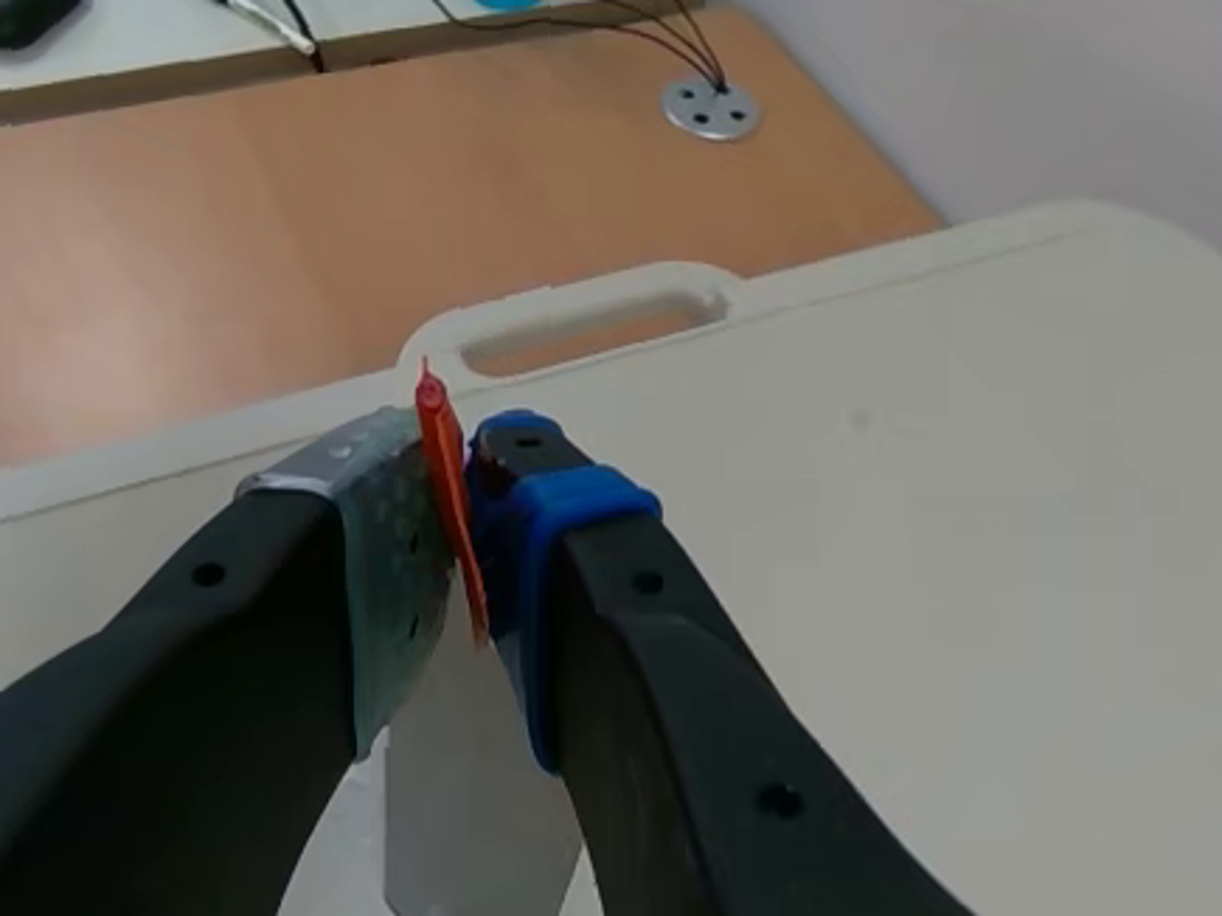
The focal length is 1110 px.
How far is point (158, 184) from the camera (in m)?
0.728
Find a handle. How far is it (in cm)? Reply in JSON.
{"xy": [515, 321], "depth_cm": 39.7}
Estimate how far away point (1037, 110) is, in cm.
68.1
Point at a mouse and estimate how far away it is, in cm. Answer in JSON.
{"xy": [18, 4], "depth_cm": 77.8}
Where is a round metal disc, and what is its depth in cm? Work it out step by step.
Location: (723, 116)
Opposite edges: (665, 98), (757, 122)
Size in the image = √((757 - 665)² + (122 - 98)²) = 95 px
Real size ≈ 7.3 cm
Depth = focal length × real size / size in the image = 1110 × 7.3 / 95 = 85.3 cm
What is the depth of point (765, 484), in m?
0.359
